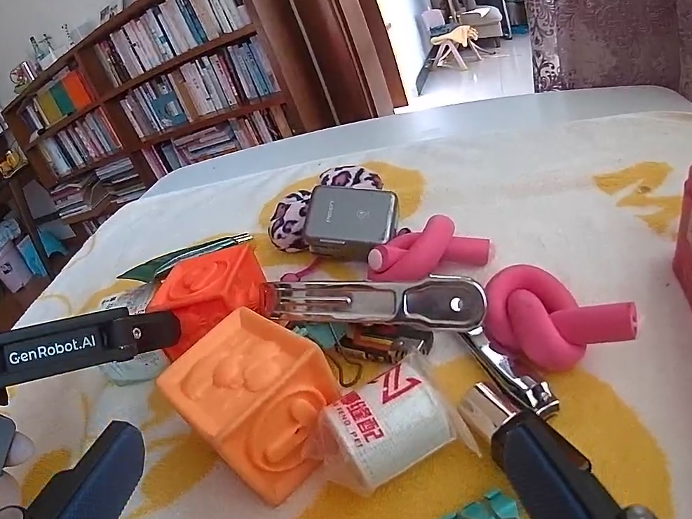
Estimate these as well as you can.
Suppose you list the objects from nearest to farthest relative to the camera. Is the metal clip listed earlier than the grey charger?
Yes.
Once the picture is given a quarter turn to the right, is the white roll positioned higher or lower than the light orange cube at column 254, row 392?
Lower.
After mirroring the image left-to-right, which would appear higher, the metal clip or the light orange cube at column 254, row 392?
The metal clip.
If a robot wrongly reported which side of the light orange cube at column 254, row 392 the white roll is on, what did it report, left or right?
Left.
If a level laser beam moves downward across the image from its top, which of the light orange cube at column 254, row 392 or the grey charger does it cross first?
The grey charger.
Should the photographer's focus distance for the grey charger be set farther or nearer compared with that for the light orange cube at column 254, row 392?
Farther.
